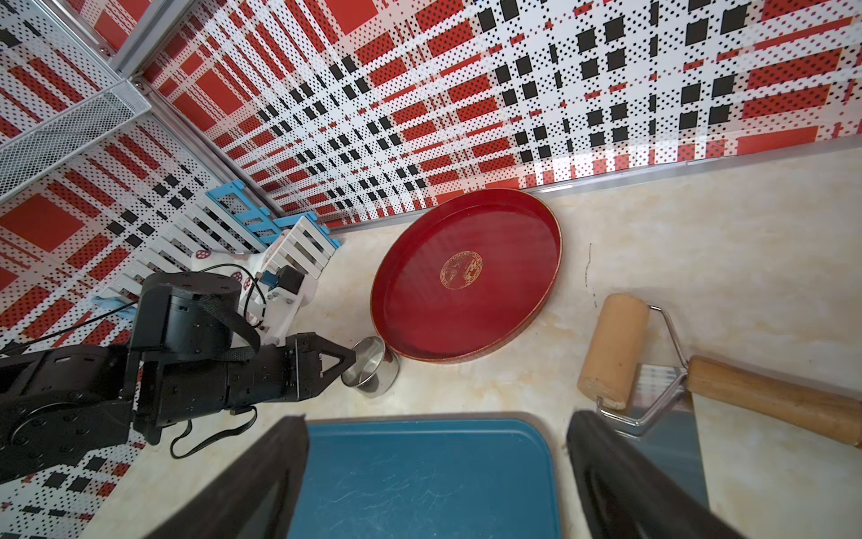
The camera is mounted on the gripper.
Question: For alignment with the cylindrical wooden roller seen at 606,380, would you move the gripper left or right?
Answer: Right, as far as I can tell.

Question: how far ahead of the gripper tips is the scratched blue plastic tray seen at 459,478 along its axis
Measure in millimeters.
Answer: 114 mm.

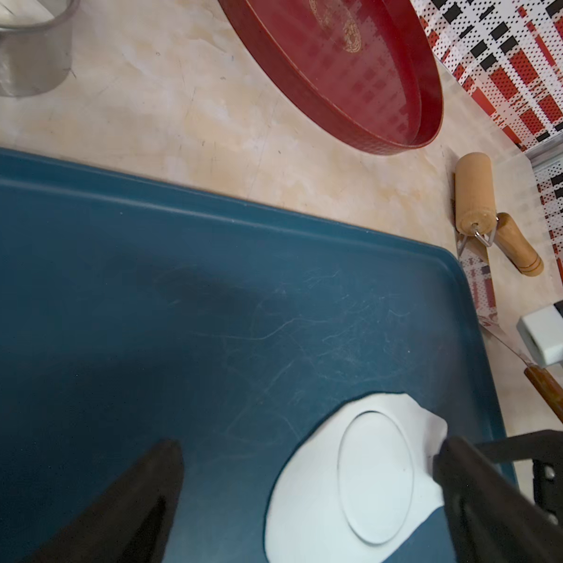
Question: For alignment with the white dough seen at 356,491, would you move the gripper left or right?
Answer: Right, as far as I can tell.

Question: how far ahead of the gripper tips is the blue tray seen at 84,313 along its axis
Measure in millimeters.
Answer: 46 mm.

